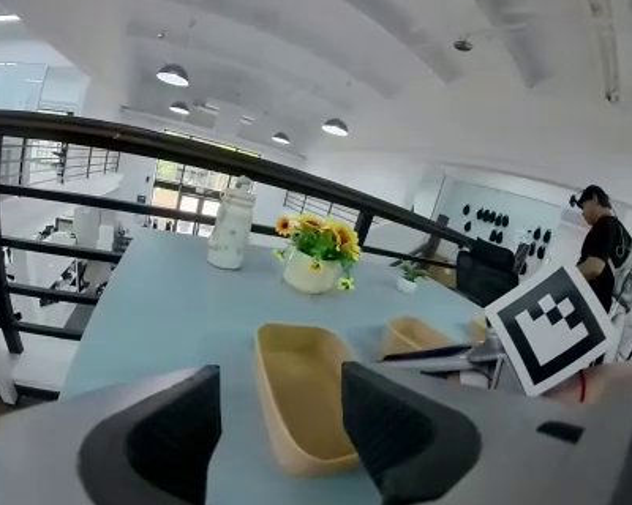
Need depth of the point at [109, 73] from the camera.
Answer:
2.937 meters
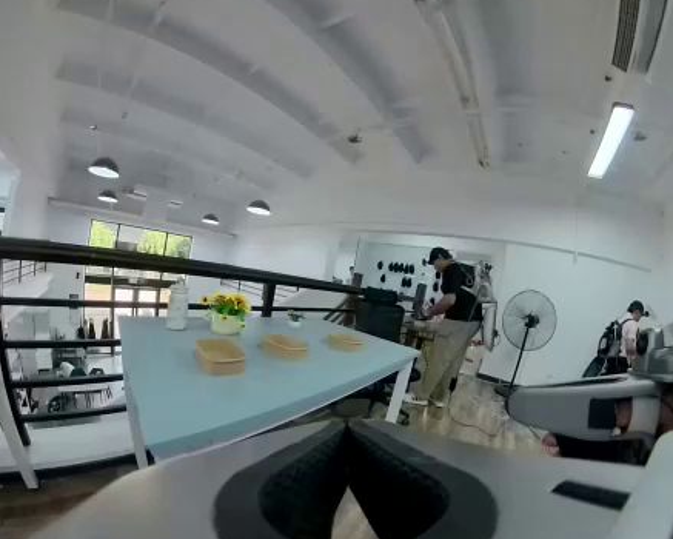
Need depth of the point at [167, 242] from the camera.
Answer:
5.766 meters
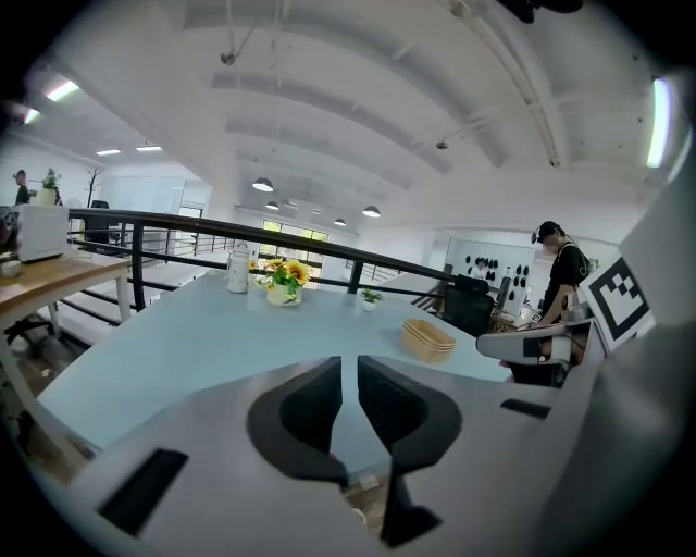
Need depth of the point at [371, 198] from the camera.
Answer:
5.552 meters
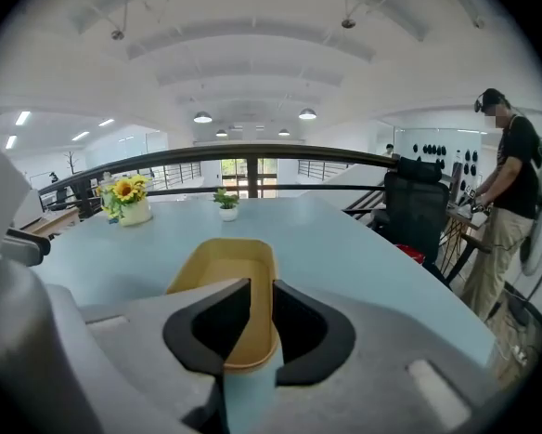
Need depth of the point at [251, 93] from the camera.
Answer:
3.649 meters
